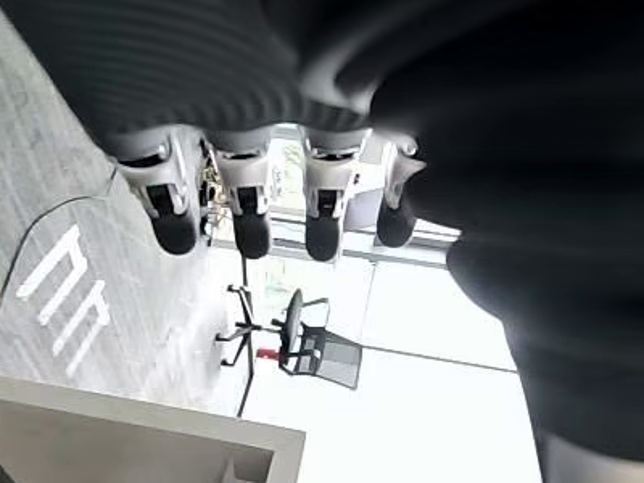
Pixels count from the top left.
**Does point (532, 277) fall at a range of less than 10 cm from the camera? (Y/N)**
Y

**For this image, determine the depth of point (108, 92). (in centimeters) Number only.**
8.8

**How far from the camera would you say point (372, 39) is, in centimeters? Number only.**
5.9

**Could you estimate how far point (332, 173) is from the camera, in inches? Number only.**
6.3

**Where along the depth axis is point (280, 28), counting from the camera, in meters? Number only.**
0.067

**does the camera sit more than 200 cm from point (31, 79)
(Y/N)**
N

